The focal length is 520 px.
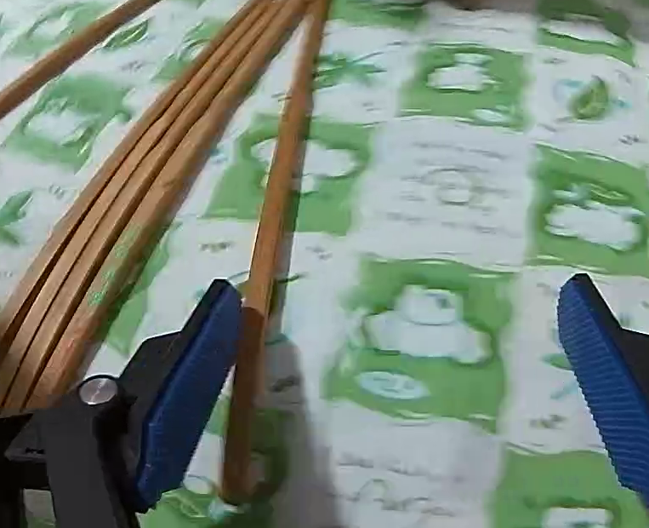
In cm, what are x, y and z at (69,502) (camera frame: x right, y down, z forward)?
(-3.6, 3.5, 6.2)

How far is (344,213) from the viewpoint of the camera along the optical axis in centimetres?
15.0

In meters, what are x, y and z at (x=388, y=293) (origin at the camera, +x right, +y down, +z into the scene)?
(0.017, 0.008, 0.137)

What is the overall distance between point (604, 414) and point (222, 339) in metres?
0.077

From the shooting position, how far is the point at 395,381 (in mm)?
126

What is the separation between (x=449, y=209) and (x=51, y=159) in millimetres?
137

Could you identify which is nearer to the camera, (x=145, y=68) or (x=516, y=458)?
(x=516, y=458)

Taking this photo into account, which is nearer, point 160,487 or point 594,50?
point 160,487

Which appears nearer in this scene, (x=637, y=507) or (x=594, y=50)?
(x=637, y=507)

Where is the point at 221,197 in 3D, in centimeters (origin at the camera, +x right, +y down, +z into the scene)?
(-3.1, -1.9, 15.6)

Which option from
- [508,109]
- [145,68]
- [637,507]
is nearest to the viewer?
[637,507]

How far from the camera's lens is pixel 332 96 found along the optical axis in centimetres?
17.2

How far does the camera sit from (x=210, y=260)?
0.480 feet

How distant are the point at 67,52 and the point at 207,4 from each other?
0.219 feet

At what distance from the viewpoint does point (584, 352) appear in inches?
3.86

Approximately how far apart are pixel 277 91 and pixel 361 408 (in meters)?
0.110

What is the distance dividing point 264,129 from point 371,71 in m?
0.044

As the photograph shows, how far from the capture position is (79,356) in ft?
0.435

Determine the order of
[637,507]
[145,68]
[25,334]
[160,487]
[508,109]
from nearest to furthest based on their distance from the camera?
[160,487]
[637,507]
[25,334]
[508,109]
[145,68]

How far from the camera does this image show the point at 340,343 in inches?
5.20

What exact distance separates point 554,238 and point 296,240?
0.240ft

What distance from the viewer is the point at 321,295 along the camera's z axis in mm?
139

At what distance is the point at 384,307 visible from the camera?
136 mm
